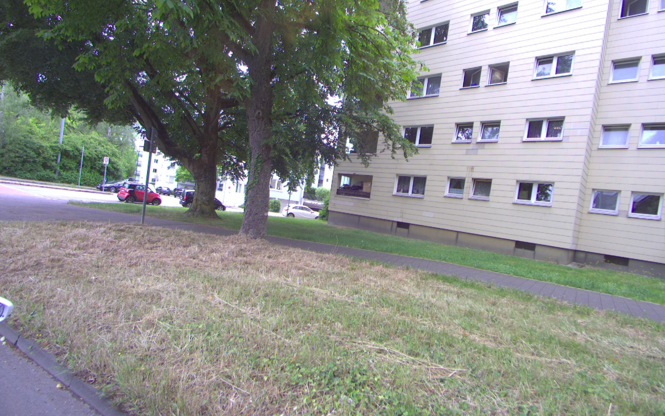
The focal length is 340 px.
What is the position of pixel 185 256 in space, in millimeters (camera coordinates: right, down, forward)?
(-2664, 666, 6113)

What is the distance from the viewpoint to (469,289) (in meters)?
6.37

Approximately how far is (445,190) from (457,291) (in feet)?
40.3

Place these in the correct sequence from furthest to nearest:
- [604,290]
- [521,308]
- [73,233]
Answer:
[604,290] → [73,233] → [521,308]

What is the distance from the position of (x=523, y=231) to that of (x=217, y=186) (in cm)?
1385

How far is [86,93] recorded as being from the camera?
1459 cm

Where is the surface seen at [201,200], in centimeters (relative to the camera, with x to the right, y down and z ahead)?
(-598, -74, 1539)

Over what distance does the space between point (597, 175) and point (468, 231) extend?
18.3 feet

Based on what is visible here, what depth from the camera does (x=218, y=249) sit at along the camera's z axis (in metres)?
6.95

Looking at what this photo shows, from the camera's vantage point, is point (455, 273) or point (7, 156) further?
point (7, 156)

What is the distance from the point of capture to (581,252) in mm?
14670

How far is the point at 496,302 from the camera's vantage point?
5.34m

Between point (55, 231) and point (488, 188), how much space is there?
1604 cm

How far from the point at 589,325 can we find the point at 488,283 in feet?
7.86

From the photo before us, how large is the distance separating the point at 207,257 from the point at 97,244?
204cm

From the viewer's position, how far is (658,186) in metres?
13.1

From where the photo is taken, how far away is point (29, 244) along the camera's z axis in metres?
5.71

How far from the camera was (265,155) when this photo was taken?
7859 mm

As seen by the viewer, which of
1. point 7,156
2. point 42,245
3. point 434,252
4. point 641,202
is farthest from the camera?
point 7,156

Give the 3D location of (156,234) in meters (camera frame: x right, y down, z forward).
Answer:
(-4.40, 0.40, 8.44)

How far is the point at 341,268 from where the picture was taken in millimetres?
6484

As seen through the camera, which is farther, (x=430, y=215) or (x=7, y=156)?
(x=7, y=156)

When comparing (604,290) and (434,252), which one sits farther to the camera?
(434,252)
